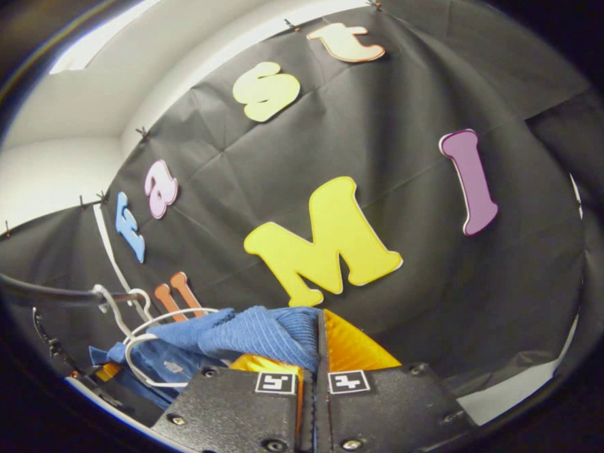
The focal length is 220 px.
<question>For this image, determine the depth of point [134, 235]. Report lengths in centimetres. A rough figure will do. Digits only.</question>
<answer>78</answer>
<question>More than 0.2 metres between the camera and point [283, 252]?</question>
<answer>yes</answer>
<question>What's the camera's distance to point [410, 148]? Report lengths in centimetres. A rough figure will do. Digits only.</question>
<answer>43</answer>
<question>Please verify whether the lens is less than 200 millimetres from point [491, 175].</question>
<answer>no</answer>
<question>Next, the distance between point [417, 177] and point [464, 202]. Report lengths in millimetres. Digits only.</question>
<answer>137</answer>
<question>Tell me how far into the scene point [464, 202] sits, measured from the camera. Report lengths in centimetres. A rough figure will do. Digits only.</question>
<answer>40</answer>
